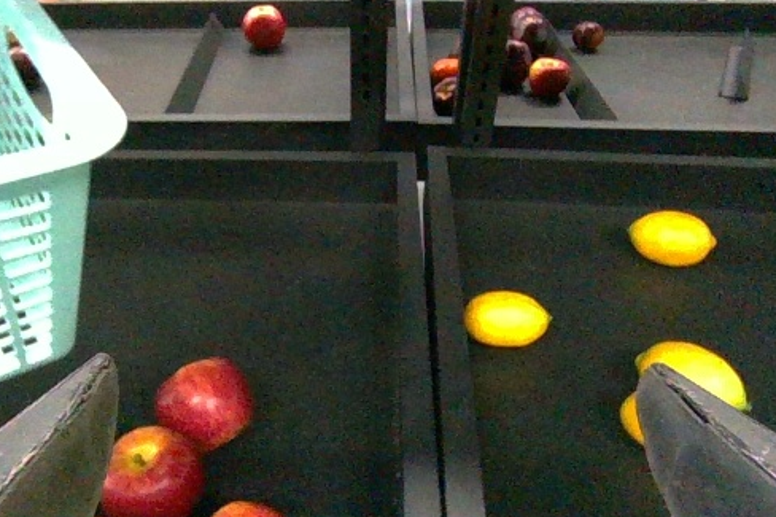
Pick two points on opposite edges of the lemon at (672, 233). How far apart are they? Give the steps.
Actual span ≈ 6.9 cm
Edges: (672, 210), (672, 266)
Span in the image = 266 − 210 = 56 px
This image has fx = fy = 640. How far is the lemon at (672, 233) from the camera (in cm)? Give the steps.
Distance = focal length × actual span ÷ span in the image = 640 × 6.9 ÷ 56 = 78.9 cm
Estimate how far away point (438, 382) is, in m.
0.56
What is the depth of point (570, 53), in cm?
136.5
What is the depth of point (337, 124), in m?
0.96
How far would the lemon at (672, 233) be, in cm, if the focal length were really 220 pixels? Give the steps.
Distance = focal length × actual span ÷ span in the image = 220 × 6.9 ÷ 56 = 27.1 cm
